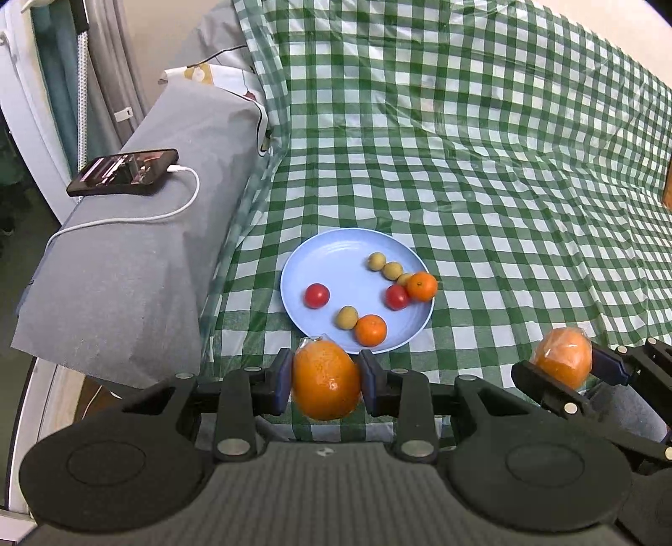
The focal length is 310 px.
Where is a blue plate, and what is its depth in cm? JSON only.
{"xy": [332, 258], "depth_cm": 43.8}
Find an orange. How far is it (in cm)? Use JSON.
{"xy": [325, 380], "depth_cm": 12.4}
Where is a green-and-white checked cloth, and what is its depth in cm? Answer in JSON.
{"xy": [491, 135], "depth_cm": 63.3}
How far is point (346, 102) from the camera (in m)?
0.608
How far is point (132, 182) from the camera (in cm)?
29.0
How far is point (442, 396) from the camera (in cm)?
9.3
